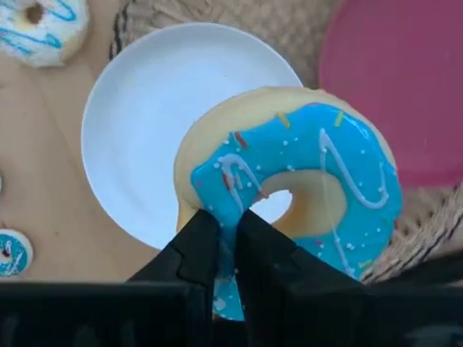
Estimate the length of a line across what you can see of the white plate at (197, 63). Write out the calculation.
Real size ≈ 17.8 cm
Opposite edges: (99, 200), (241, 31)
Apparent size = sqrt((241 - 99)^2 + (200 - 31)^2) = 221 px
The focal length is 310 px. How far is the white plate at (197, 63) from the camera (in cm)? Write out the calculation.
Distance from the camera = focal length * real size / apparent size = 310 * 17.8 / 221 = 25.0 cm
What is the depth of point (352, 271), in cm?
10.7
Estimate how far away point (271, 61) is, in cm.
24.4
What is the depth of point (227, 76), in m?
0.26
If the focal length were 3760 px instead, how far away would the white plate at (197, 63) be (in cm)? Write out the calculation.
Distance from the camera = focal length * real size / apparent size = 3760 * 17.8 / 221 = 302.8 cm
